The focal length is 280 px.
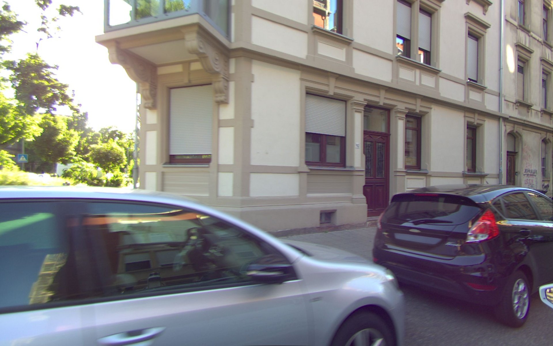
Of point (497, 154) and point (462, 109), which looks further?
point (497, 154)

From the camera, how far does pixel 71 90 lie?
52.9ft

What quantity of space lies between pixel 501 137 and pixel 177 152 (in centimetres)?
1339

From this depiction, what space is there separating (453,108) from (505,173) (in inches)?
215

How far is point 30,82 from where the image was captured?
539 inches

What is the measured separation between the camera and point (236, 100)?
610cm

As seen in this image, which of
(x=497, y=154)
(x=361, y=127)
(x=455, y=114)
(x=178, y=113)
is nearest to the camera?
(x=178, y=113)

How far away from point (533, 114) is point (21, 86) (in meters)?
26.0

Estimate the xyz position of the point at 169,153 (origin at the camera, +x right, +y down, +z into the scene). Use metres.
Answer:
(-2.67, -0.51, 6.91)

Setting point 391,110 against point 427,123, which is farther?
point 427,123

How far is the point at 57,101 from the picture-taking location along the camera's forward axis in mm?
14940

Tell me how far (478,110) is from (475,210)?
10.3 m

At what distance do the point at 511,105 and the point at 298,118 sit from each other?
11844 mm

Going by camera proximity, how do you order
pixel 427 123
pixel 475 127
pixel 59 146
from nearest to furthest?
1. pixel 427 123
2. pixel 475 127
3. pixel 59 146

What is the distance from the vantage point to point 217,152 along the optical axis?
20.5ft

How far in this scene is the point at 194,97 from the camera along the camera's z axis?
21.9ft

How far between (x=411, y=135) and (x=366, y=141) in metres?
2.58

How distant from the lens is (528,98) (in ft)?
45.5

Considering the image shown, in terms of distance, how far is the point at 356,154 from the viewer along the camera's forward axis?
25.7 ft

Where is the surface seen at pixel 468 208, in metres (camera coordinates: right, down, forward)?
(2.03, 0.34, 3.04)

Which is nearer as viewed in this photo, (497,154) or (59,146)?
(497,154)

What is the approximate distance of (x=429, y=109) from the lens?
9644 mm

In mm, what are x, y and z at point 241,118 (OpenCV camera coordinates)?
(-805, -1163, 6097)
